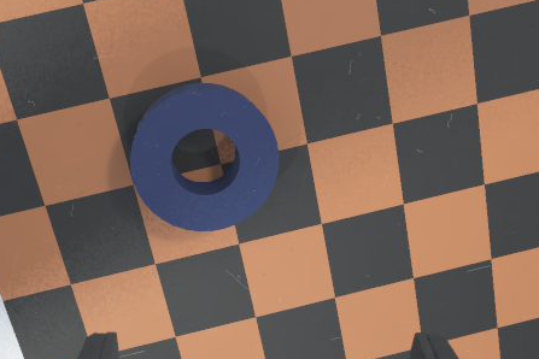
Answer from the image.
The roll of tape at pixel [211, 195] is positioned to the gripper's left.
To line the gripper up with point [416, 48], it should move 0.09 m to the right and 0.01 m up.
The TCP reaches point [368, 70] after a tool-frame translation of 0.06 m to the right, 0.00 m up and 0.16 m forward.
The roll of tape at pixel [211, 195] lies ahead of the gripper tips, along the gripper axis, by 0.12 m.
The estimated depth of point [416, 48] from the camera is 0.25 m.
